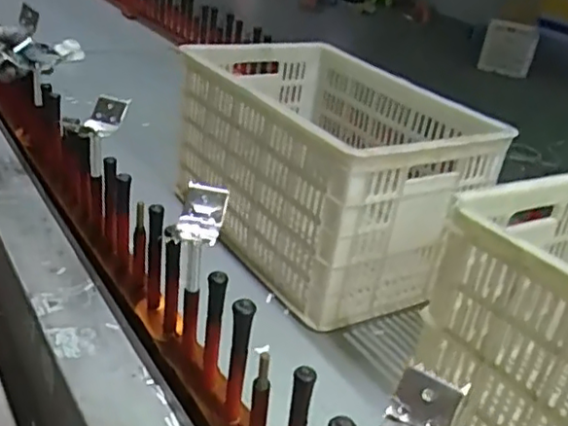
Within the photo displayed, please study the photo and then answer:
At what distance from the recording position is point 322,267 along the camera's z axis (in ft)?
2.64

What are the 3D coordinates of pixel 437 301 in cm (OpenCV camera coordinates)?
(15.6, 9.0, 65.1)

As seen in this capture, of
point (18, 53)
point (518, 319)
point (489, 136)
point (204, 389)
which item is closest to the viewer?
point (518, 319)

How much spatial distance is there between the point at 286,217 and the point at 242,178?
15.6cm

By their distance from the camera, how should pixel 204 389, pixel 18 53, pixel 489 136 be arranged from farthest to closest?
pixel 18 53 > pixel 489 136 > pixel 204 389

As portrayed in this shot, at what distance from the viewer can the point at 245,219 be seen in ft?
3.07

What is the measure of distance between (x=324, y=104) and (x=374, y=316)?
1.399ft

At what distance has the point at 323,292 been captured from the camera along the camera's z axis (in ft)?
2.67

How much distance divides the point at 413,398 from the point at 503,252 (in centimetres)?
18.9

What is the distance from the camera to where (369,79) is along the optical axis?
102.8cm

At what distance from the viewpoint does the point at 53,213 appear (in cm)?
97.0

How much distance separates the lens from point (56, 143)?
103.7 cm

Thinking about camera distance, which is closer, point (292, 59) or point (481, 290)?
point (481, 290)

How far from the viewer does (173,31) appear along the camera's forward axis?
203.0 cm

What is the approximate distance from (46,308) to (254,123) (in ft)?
1.22

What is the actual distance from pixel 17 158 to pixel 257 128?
1.617ft

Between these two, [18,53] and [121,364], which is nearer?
[121,364]

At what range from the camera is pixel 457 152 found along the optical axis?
0.78m

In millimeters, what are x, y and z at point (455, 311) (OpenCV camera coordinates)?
(176, 101, 655)

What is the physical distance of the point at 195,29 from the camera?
1.92 m

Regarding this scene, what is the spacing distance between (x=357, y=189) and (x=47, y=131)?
22.96 inches

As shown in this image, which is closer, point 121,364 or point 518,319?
point 518,319

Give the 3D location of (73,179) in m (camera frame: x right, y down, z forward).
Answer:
(-0.353, -0.056, 1.063)
